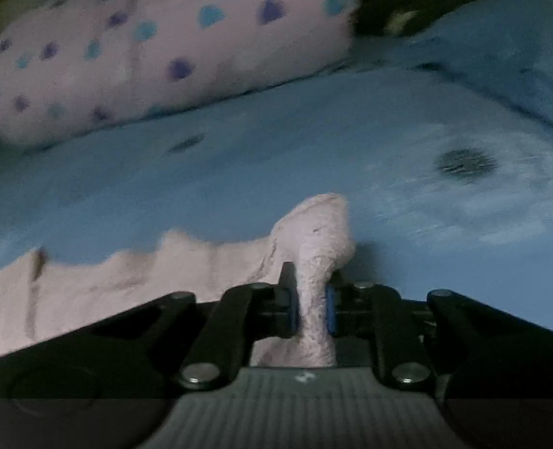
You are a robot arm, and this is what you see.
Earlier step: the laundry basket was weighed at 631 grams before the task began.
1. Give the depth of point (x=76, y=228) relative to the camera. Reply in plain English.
Roughly 352 mm from the viewpoint.
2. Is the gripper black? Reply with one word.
Yes
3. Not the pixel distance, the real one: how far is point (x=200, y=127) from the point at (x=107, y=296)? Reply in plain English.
About 364 mm.
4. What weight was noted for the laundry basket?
The laundry basket was noted as weighing 631 grams.
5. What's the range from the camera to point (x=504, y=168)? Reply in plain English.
About 243 mm from the camera.
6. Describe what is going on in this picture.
A black gripper is pinching a bunched-up piece of pale, pinkish fabric. Behind it is a blue fabric surface, and at the top left lies a pale pink item with purple and blue dots.
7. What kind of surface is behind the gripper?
It is a blue fabric surface, like a bed sheet, with some dark round spots on it.
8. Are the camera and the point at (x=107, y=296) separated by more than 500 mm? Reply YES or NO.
NO
